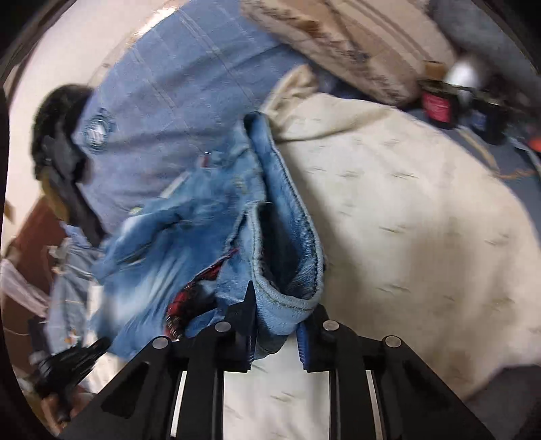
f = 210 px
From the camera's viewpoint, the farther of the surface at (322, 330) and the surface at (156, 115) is the surface at (156, 115).
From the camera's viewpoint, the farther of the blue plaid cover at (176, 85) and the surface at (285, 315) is the blue plaid cover at (176, 85).
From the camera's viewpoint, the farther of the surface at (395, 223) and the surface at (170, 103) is the surface at (170, 103).
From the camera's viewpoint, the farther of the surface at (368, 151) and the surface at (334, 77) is the surface at (334, 77).
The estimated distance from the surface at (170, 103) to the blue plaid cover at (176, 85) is 0.044 m.
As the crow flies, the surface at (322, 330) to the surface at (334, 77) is 0.435 m.
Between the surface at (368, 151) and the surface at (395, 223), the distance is 0.097 m.
